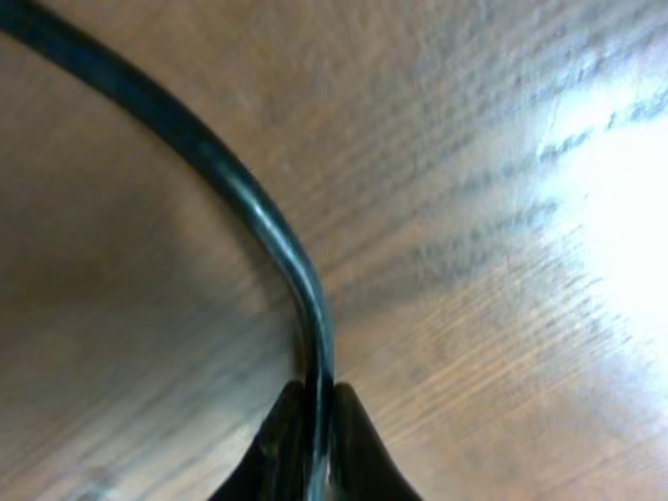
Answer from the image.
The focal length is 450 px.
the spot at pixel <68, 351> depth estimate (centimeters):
9.4
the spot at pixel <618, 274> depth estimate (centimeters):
9.4
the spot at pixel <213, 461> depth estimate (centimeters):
11.0
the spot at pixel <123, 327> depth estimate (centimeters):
9.2
